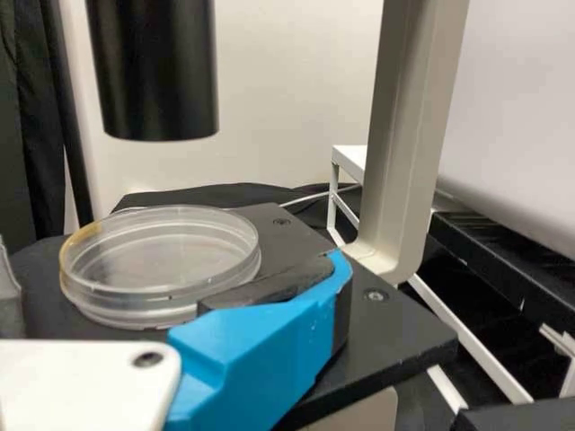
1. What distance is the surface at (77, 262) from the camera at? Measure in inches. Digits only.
7.1
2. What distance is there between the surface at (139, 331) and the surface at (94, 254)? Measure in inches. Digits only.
2.0
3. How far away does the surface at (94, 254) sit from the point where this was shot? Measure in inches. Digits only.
7.5
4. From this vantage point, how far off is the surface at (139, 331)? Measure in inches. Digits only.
6.5
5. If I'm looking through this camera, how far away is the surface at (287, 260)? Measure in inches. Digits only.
8.4
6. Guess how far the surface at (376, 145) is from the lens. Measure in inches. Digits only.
8.7
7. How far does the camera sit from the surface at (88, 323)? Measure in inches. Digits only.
6.6
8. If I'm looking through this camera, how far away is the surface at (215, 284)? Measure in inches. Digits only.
6.8
